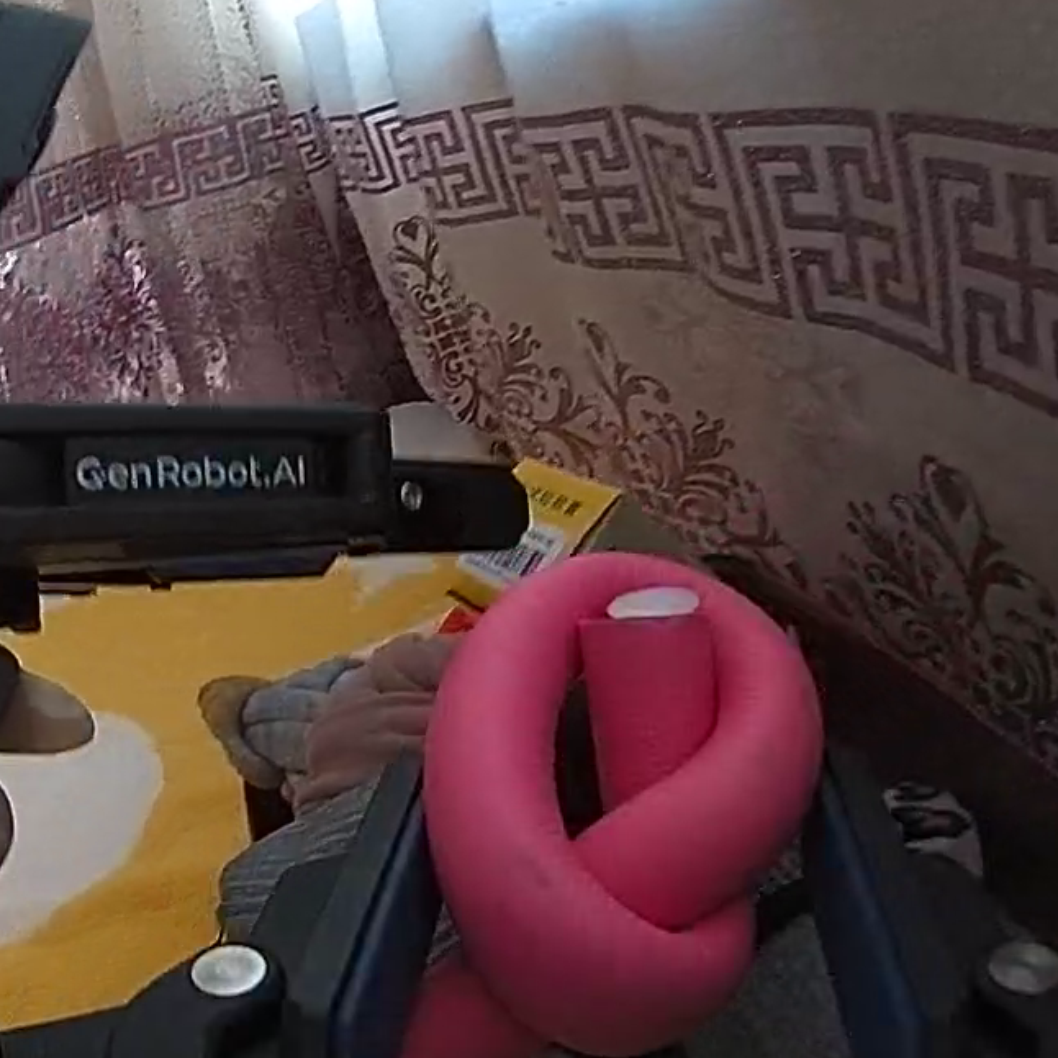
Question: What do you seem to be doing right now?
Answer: I seem to be gripping or handling a knotted, flexible pink tube between my jaws.

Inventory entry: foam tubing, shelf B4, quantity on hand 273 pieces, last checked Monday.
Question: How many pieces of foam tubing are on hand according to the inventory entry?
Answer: 273 pieces

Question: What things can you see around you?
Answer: I can see a looped pink tube, gripper jaws, a black bar labelled GenRobot.AI, patterned curtains, a yellow surface with white patches, and a yellow packet with a barcode.

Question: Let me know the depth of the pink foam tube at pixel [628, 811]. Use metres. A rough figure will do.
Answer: about 0.10 m

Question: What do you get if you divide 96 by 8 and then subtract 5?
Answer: The result is 7, because 96 divided by 8 is 12 and 12 minus 5 is 7.

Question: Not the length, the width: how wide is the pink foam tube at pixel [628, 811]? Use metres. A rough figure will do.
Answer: about 0.03 m

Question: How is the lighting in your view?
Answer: It is fairly dim overall, with a bright patch of light at the top of the curtain.

